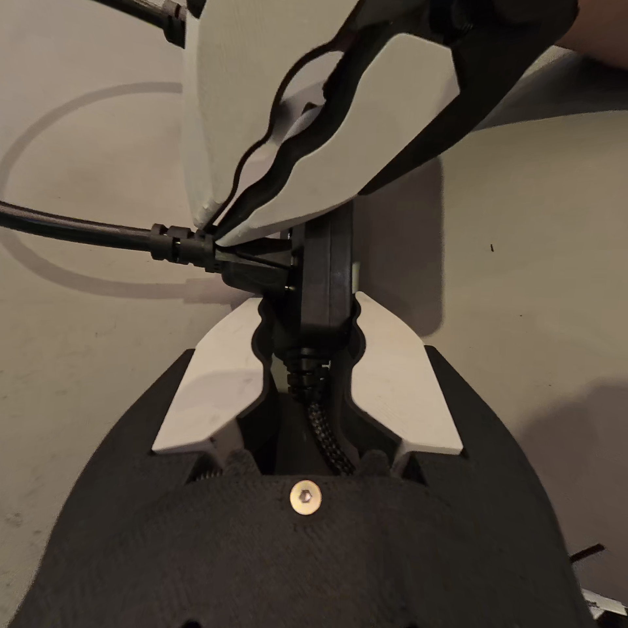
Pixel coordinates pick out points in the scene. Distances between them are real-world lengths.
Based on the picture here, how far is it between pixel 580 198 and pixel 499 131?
0.209 feet

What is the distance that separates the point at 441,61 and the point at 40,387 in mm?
218

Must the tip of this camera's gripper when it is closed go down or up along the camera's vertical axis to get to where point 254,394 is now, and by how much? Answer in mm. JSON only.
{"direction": "down", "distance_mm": 32}

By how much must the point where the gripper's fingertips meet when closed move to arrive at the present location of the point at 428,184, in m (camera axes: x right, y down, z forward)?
(0.071, -0.071, 0.018)

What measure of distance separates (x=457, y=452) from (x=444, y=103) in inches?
3.92

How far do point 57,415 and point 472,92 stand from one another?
0.730ft

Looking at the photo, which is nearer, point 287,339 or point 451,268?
point 287,339

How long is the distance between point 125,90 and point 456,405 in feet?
0.870

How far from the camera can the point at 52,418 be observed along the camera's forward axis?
0.440 feet

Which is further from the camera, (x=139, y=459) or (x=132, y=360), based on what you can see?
(x=132, y=360)

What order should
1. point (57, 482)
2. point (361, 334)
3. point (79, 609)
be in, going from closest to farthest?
point (79, 609) < point (361, 334) < point (57, 482)

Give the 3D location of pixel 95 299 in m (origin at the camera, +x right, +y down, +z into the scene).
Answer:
(-0.123, -0.008, 0.148)

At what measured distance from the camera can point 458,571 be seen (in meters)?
0.041

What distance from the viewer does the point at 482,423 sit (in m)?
0.067

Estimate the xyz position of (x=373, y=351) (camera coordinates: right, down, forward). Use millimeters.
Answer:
(20, 13, 90)

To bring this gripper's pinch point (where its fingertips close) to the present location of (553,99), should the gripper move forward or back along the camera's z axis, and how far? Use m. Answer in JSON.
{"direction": "forward", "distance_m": 0.030}

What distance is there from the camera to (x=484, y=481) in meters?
0.056

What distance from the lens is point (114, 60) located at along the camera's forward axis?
7.26 inches

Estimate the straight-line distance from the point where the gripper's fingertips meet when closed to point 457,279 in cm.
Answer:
8.2

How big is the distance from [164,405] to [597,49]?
294mm

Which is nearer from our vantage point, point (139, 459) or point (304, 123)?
point (139, 459)

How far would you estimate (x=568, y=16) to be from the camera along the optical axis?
0.074 m

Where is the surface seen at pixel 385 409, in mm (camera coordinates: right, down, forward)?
(19, 26, 71)

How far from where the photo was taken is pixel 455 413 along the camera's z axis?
7.0 cm

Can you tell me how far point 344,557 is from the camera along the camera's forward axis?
0.140 ft

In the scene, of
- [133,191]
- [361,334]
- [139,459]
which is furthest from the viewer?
[133,191]

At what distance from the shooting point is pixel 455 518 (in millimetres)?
47
